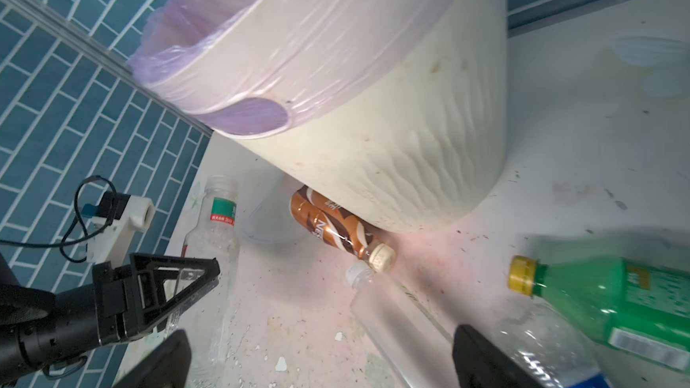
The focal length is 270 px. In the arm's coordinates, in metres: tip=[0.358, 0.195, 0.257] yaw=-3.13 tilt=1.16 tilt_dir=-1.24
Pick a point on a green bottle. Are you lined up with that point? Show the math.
Green bottle: pixel (609, 297)
Going straight down, the gripper lands at: (462, 363)
Gap right in the image ~ 0.116 m
Gap up in the image ~ 0.032 m
Image right, in the arm's axes = (cos(yaw), sin(yaw)) = (cos(-3.13), sin(-3.13)) = (-1.000, -0.012)
Image up, in the arm's axes = (-sin(yaw), cos(yaw)) = (0.012, -1.000)
Move = gap right * image right + gap up * image up = 0.116 * (-1.000, -0.012) + 0.032 * (0.012, -1.000) = (-0.116, -0.033) m
New position = tip + move = (0.358, 0.195) + (-0.116, -0.033) = (0.242, 0.162) m
Length of the move = sqrt((-0.116)**2 + (-0.033)**2) = 0.121 m
Lined up (within 0.02 m)? 0.121 >= 0.02, so no
